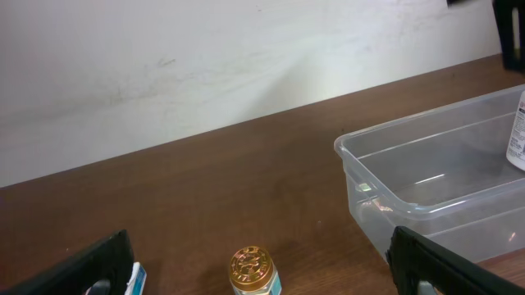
Query: Vertical direction only, in the image: which way is the small gold-capped jar from the container at (435, 181), up or down?
Result: down
Query: Would the container at (435, 181) need to travel left to come in line with the gripper, which stays still? True or false?
Result: True
Query: The container at (435, 181) is staying where it is; to get the small gold-capped jar there, must it go farther from the camera or closer to it?
Result: farther
Query: The container at (435, 181) doesn't move. Which way, right or left, does the small gold-capped jar need to travel in the image to reach it?
Result: right
